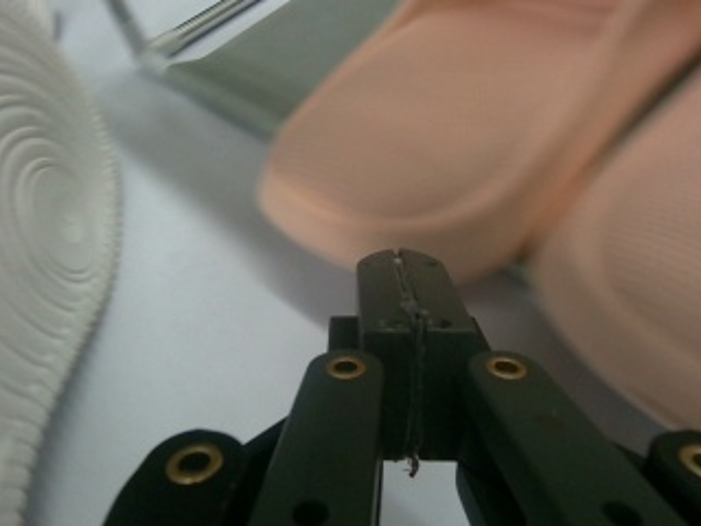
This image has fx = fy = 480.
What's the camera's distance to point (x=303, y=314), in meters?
0.155 m.

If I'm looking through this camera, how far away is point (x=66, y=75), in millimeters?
178 mm.

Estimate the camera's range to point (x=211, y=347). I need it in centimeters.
15.4 cm.

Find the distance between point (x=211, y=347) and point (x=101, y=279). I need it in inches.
2.0 in.

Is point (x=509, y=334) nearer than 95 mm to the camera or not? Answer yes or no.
No.

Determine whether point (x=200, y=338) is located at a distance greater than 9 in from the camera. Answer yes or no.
No.

